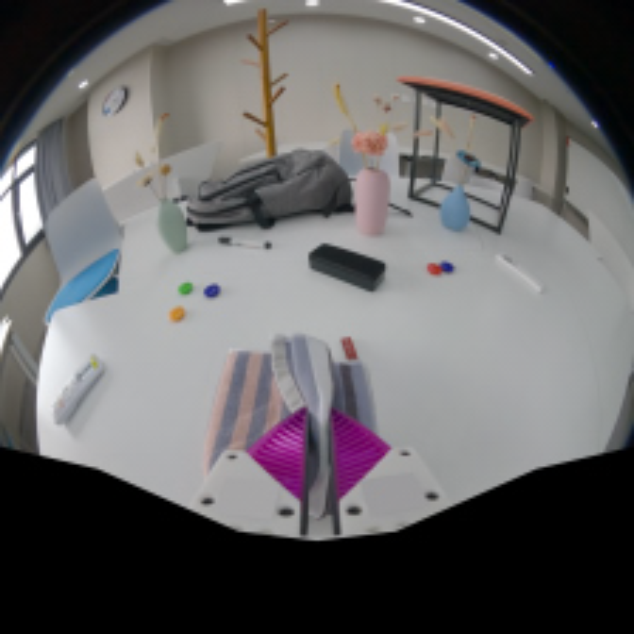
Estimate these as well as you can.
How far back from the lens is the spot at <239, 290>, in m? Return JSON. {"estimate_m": 0.413}
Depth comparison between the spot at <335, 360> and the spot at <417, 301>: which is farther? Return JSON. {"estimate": "spot at <417, 301>"}
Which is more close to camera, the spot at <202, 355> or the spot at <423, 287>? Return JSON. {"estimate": "spot at <202, 355>"}
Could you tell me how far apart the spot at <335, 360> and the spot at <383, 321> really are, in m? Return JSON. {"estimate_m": 0.098}
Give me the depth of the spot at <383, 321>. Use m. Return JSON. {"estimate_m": 0.349}
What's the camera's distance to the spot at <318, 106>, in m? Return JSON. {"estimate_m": 1.789}
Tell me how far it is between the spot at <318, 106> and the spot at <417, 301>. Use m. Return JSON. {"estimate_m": 2.513}
